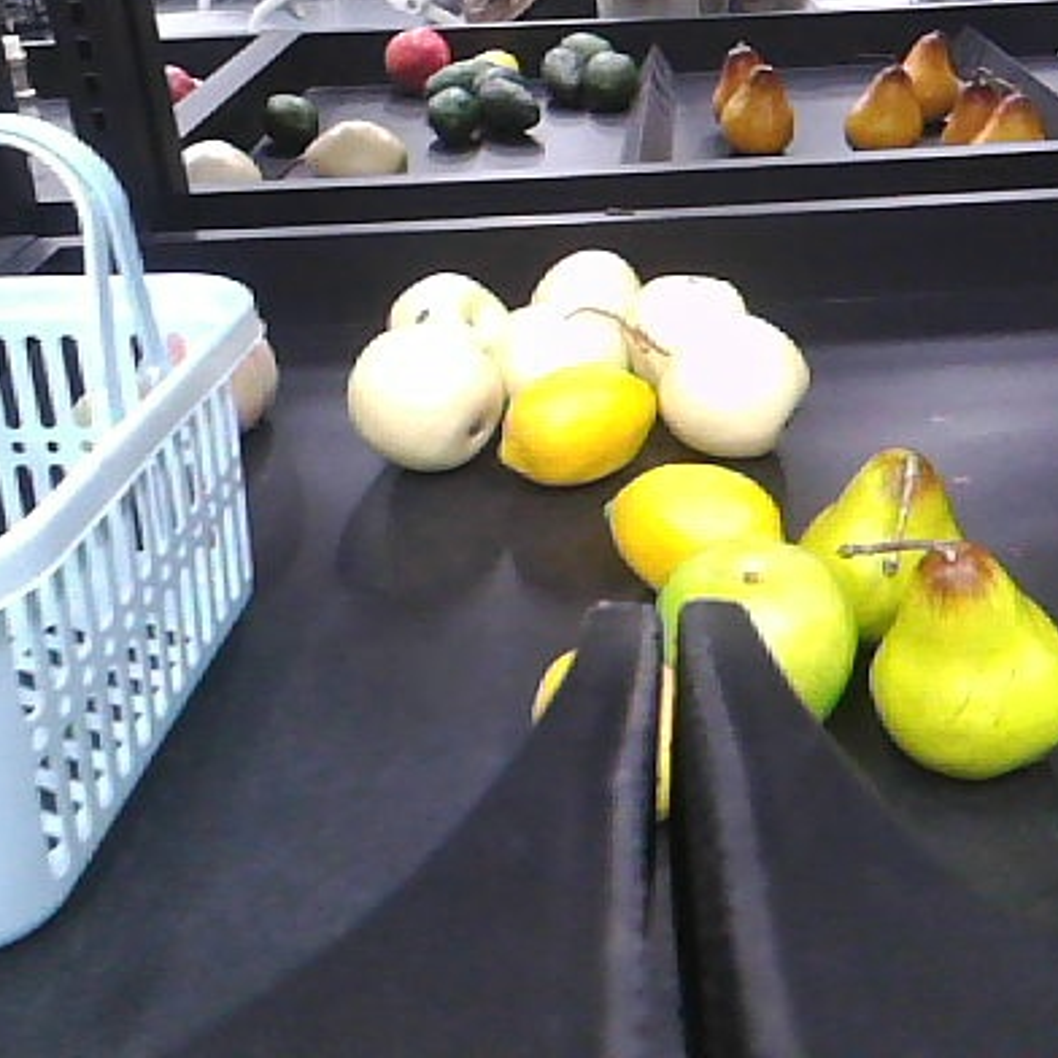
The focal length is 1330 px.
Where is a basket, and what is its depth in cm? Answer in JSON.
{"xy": [17, 570], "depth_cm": 39.7}
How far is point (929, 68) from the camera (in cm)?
139.8
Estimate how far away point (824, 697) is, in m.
0.512
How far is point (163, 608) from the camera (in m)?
0.530
